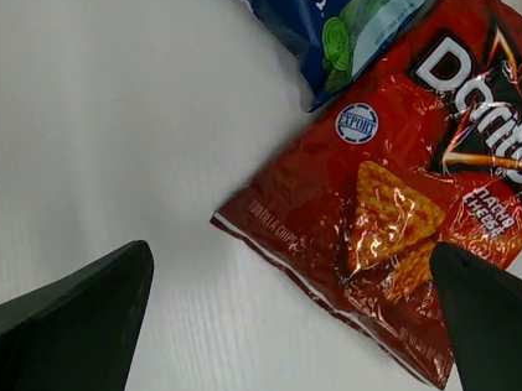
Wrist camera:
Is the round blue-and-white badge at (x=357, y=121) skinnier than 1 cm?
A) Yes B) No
B)
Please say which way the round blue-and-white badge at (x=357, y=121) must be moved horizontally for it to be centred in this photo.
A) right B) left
B)
